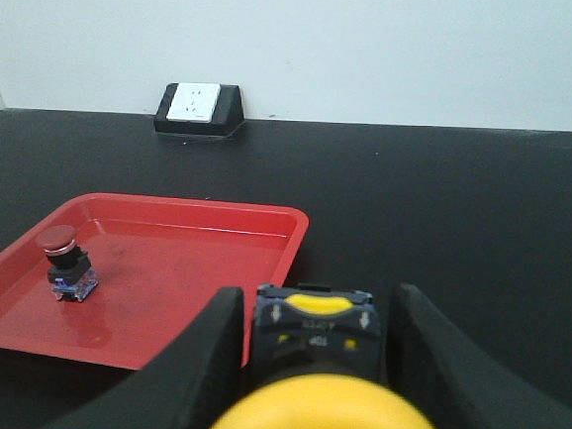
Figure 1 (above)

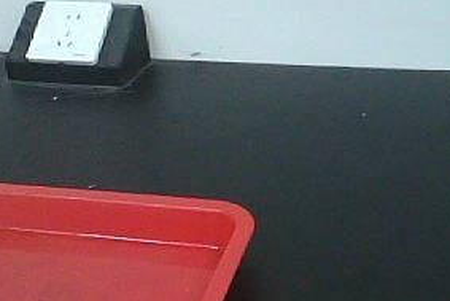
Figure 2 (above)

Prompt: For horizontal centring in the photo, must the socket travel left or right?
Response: Right.

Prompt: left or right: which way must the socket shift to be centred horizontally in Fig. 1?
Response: Right.

